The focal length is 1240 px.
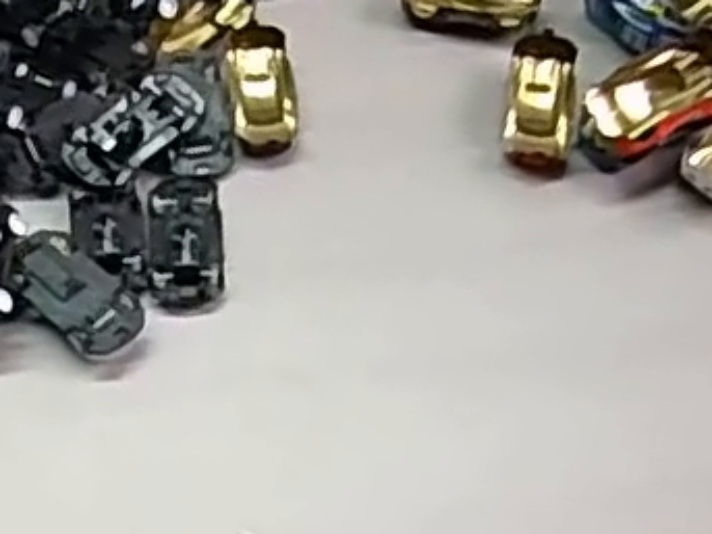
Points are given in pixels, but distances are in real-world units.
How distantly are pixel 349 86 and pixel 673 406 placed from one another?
7.65 inches

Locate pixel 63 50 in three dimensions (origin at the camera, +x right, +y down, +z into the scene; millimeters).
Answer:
(-134, -98, 558)

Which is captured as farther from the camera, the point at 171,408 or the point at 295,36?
the point at 295,36

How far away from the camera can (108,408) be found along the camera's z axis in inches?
18.10

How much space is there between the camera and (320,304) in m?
0.486

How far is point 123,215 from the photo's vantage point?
0.503 m

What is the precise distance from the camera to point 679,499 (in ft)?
1.500

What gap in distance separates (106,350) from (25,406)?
0.125 ft

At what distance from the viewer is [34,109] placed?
0.522m

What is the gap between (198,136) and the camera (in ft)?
1.730

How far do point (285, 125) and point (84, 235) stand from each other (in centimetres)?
10.0

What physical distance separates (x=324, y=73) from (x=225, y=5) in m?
0.065

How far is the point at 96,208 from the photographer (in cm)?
50.6

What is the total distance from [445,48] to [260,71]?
3.26 inches

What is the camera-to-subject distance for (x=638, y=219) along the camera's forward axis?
0.518 meters

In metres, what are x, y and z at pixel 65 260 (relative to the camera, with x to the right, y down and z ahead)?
(-0.115, -0.002, 0.480)

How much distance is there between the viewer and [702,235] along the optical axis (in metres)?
0.514

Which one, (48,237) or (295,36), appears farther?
(295,36)

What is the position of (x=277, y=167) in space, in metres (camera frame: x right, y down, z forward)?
(-0.034, -0.042, 0.528)

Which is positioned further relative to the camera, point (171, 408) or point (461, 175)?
point (461, 175)

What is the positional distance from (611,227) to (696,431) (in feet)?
0.299
